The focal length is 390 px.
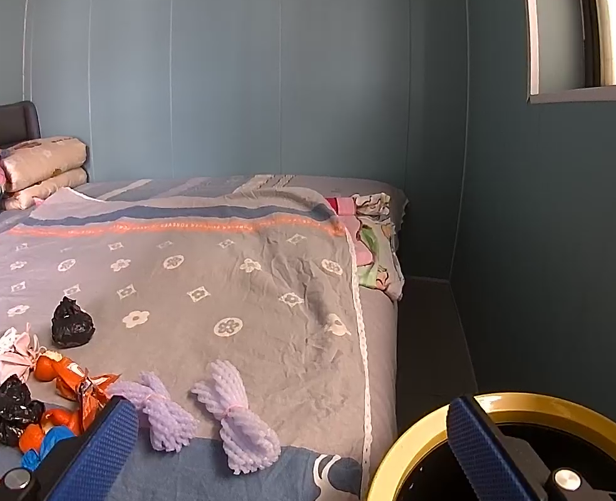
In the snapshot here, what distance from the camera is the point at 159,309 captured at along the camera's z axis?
23.13 inches

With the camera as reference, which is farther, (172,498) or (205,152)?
(205,152)

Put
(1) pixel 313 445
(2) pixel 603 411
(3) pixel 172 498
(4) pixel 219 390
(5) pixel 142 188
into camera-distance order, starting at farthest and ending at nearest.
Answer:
(5) pixel 142 188, (2) pixel 603 411, (4) pixel 219 390, (1) pixel 313 445, (3) pixel 172 498

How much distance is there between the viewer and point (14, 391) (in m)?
0.324

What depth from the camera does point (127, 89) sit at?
6.132ft

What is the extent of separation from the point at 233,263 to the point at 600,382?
2.209 ft

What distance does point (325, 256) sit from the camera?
71.2 centimetres

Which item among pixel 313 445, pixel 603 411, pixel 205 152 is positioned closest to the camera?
pixel 313 445

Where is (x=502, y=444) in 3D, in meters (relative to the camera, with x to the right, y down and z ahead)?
(0.049, 0.047, 0.078)

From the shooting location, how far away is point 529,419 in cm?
27.8

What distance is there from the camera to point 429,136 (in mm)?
1659

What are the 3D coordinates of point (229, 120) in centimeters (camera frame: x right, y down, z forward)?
(-38.6, -65.6, 182.8)

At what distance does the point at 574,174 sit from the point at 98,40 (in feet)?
7.823

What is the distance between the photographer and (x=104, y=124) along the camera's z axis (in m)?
1.971

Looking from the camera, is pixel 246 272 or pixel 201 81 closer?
pixel 246 272

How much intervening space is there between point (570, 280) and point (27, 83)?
120.56 inches

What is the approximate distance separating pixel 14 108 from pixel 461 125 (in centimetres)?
269.8

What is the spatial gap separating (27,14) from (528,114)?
3026 millimetres

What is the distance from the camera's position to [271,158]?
1.851 m

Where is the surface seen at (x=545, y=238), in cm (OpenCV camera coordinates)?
(52.2, -3.8, 73.2)

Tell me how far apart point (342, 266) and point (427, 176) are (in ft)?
3.950

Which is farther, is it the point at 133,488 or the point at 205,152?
the point at 205,152

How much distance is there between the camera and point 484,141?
131.5 centimetres
